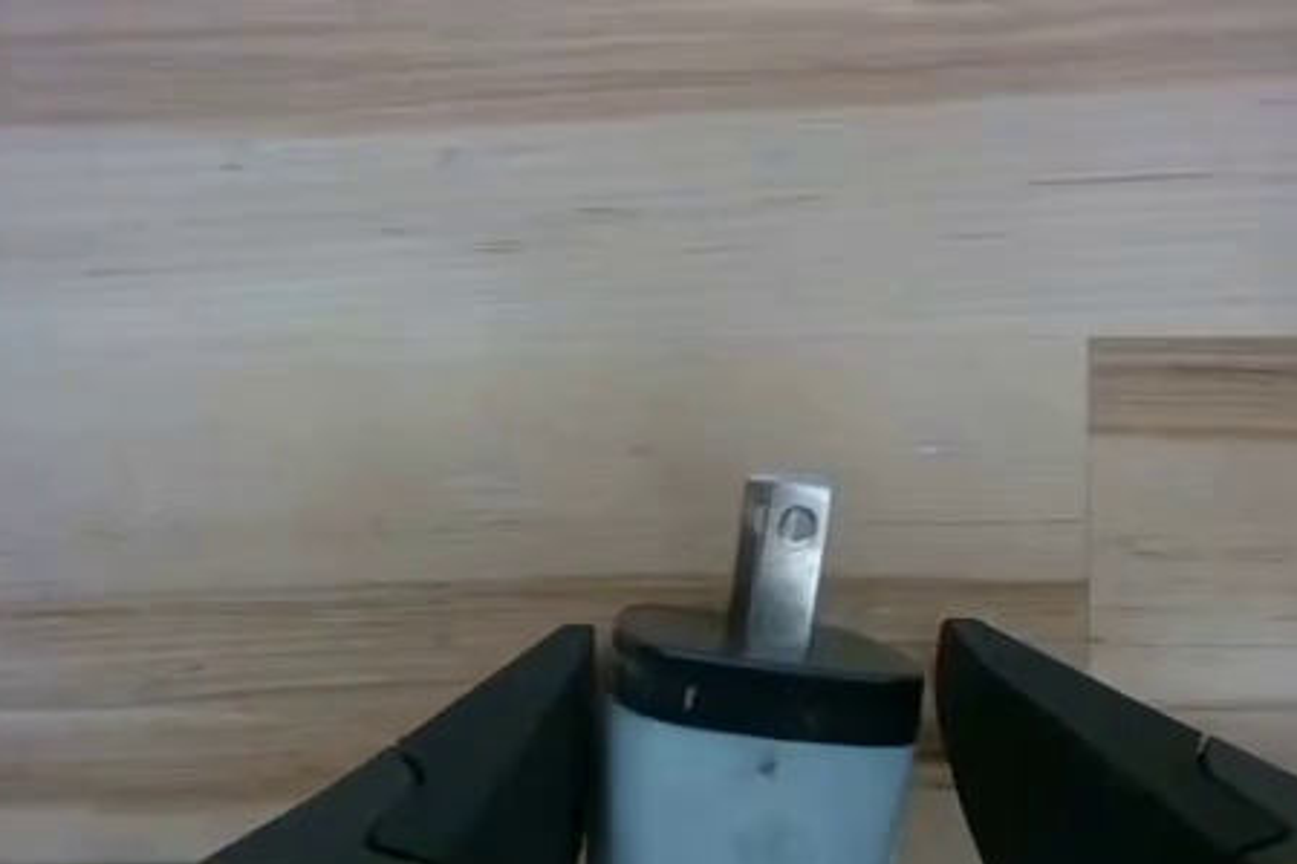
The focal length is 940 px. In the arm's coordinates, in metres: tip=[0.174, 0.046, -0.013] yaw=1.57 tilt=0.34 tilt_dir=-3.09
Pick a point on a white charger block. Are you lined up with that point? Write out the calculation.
White charger block: at (752, 822)
Going straight down, the gripper lands at: (793, 679)
Offset right in the picture ≈ -0.006 m
Offset up in the picture ≈ -0.007 m
Picture right, in the arm's axes = (cos(yaw), sin(yaw)) = (cos(1.57), sin(1.57)) = (0.001, 1.000)
Picture up, in the arm's axes = (-sin(yaw), cos(yaw)) = (-1.000, 0.001)
Move = offset right × picture right + offset up × picture up = -0.006 × (0.001, 1.000) + (-0.007) × (-1.000, 0.001) = (0.007, -0.006) m
Target = tip + move = (0.174, 0.046) + (0.007, -0.006) = (0.181, 0.040) m
Length of the move = √(0.007² + (-0.006)²) = 0.009 m
Lined up (within 0.02 m)? 0.009 < 0.02, so yes
